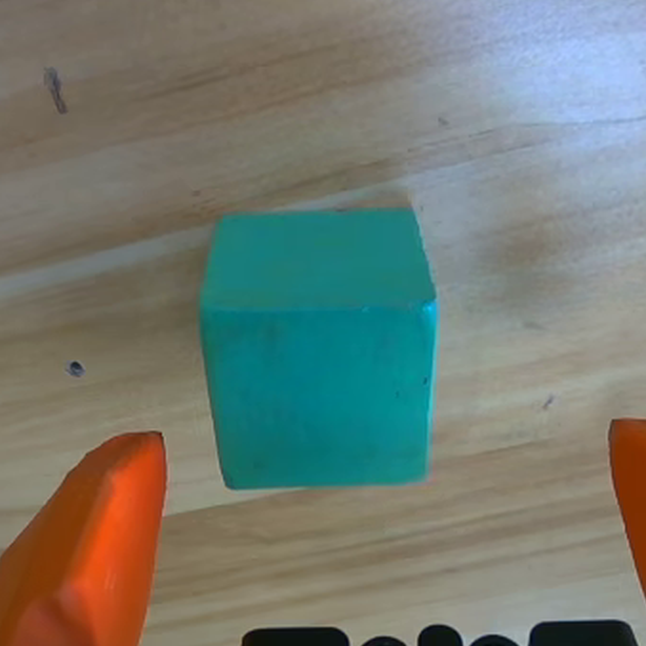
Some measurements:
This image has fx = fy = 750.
Prompt: Does the green cube located at (317, 347) measure less than 3 inches from side to side? Write 1 for yes and 0 for no.
Response: 1

Prompt: What's the depth to the green cube located at (317, 347)?
Response: 5.0 inches

